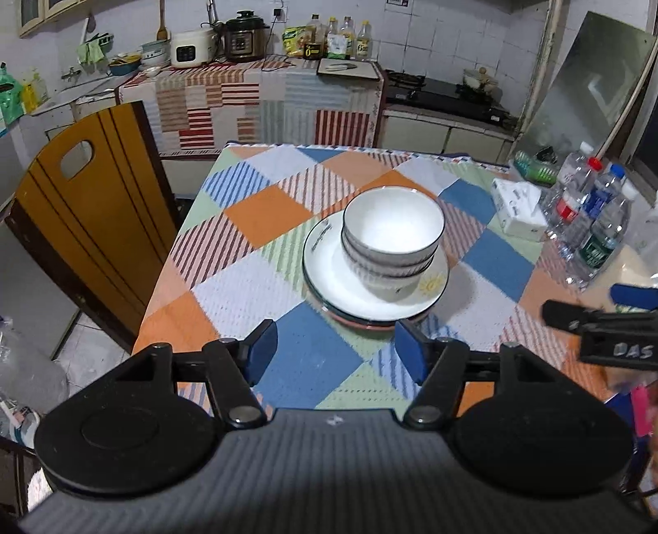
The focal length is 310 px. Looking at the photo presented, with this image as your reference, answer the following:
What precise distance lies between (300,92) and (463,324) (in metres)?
1.217

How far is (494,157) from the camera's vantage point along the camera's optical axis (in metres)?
1.453

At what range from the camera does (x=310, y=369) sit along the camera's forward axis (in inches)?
13.74

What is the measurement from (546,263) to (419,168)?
0.355 metres

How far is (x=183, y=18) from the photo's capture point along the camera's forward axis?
3.955ft

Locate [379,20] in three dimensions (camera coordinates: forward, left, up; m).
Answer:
(1.299, -0.255, 1.264)

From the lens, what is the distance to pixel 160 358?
8.0 cm

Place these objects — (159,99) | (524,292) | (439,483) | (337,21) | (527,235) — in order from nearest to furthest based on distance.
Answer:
(439,483) → (524,292) → (527,235) → (159,99) → (337,21)

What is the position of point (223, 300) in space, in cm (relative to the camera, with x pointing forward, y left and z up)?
(40.4, 15.1, -6.5)

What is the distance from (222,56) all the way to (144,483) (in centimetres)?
181.7

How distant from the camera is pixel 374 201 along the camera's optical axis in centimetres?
38.0

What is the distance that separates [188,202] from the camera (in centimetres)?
165.0

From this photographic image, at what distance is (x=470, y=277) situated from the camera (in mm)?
463

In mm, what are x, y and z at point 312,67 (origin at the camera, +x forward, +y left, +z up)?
(1231, 92, 858)

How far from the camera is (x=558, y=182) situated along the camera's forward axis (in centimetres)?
53.8

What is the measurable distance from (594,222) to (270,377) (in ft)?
1.904

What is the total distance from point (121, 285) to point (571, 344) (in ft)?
2.836

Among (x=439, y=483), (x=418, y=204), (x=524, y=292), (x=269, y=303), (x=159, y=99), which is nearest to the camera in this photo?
(x=439, y=483)

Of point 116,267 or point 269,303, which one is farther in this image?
point 116,267

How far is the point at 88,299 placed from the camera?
1.399ft

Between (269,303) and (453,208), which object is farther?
(453,208)

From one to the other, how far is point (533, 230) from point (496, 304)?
0.212 meters

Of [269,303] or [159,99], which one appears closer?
[269,303]
